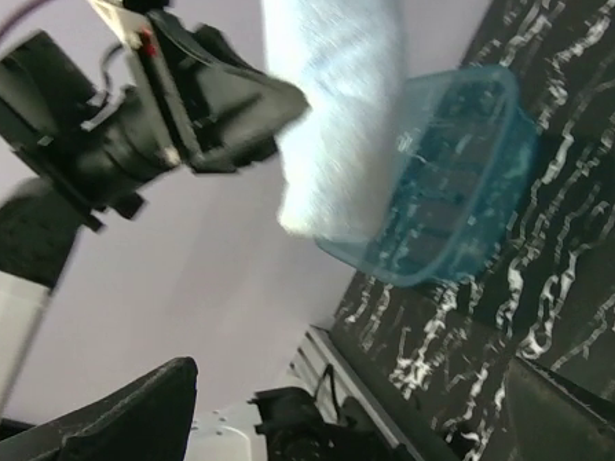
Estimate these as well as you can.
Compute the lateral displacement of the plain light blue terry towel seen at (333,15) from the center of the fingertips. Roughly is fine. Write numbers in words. Nine millimetres left.
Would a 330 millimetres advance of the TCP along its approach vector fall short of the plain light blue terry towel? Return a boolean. False
